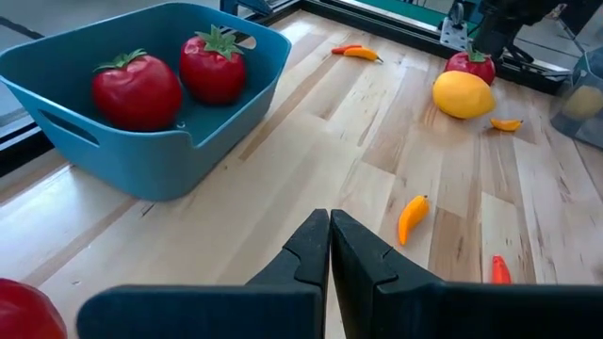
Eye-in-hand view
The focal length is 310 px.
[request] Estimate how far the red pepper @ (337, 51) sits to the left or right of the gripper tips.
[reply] right 44 mm
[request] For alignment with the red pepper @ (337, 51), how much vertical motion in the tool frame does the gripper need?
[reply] up 71 mm
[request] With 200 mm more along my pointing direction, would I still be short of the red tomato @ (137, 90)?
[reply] nope
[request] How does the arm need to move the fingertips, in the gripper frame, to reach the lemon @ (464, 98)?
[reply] right 192 mm, up 12 mm, forward 297 mm
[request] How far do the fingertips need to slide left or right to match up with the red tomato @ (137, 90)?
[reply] left 142 mm
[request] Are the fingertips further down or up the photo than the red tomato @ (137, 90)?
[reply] down
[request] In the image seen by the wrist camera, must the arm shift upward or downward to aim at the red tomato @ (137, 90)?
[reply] up
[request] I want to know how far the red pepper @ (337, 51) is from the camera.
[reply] approx. 495 mm
